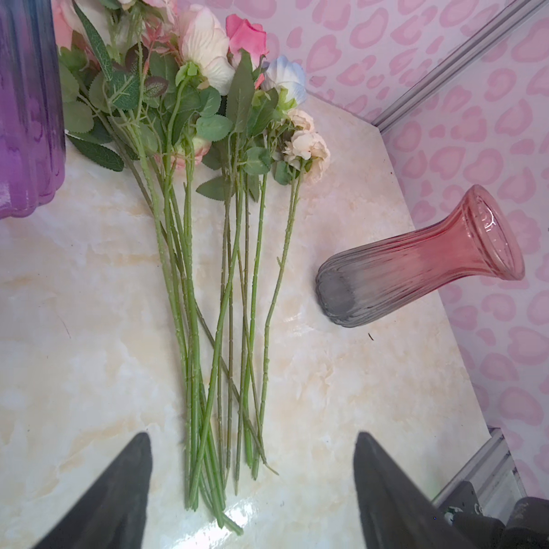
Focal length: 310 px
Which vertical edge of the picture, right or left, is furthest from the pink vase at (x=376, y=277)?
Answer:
left
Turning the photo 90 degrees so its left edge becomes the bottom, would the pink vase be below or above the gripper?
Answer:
above
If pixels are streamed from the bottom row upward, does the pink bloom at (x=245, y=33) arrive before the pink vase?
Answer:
no
